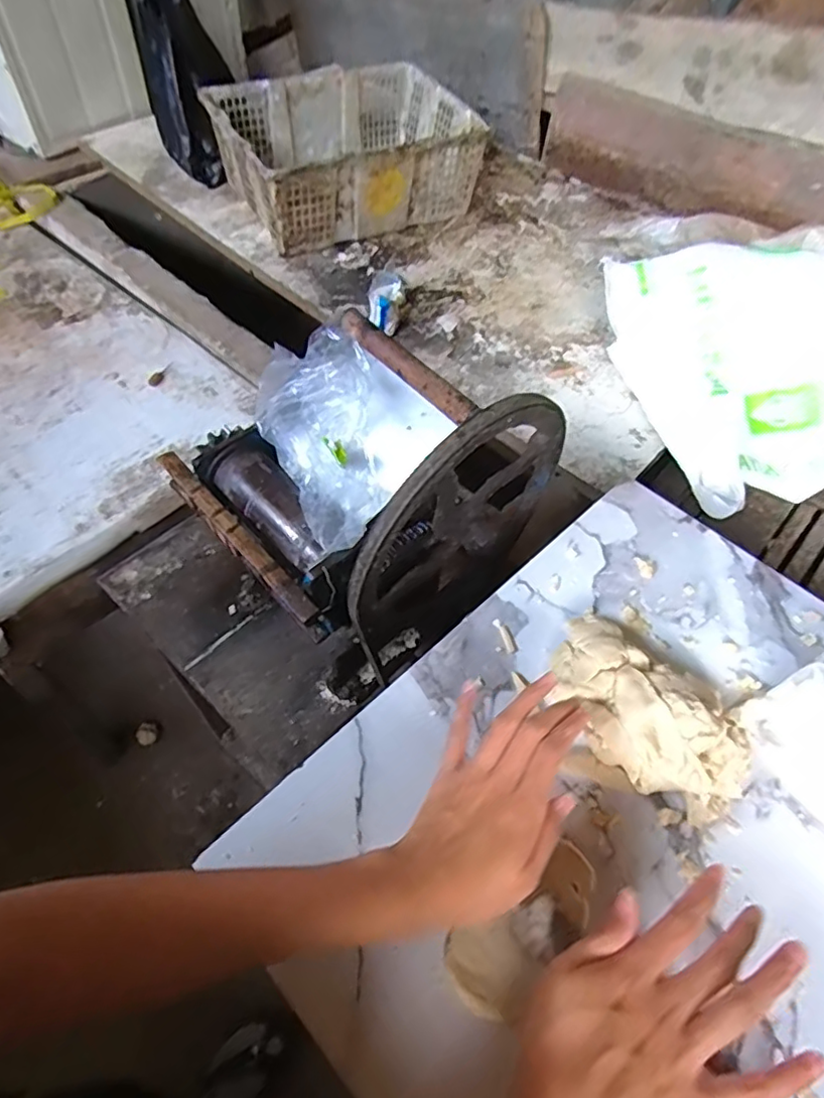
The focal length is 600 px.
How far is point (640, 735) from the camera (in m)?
0.392
